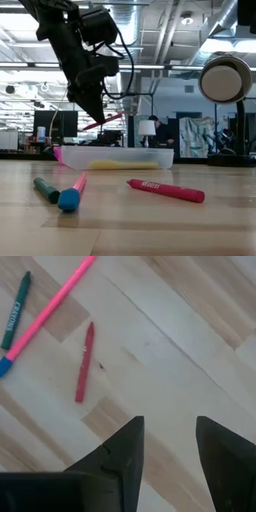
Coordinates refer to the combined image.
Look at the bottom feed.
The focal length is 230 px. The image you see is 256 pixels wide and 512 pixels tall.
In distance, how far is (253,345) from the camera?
0.26 meters

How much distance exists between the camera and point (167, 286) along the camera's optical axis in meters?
0.26

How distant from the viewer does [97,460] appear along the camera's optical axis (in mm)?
65

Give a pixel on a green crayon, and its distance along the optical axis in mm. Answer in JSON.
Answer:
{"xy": [15, 310], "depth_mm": 252}

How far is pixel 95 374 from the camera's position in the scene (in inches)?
10.04

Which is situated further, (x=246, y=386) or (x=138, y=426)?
(x=246, y=386)

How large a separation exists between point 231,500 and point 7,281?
291 millimetres

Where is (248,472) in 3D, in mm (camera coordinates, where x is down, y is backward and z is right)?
(24, -58, 32)

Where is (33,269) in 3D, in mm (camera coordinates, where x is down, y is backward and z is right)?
(-125, -262, -104)

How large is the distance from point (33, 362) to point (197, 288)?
0.665ft

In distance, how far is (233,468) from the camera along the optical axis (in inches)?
2.62

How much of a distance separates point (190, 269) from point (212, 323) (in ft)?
0.23

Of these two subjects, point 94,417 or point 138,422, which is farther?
point 94,417

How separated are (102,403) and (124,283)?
138 millimetres

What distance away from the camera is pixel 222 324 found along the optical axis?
262 mm

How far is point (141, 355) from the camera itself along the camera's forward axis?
257 millimetres

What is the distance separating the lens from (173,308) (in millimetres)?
262

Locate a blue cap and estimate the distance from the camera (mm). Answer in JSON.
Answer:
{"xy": [1, 367], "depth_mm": 246}

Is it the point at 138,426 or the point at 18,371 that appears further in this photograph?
the point at 18,371
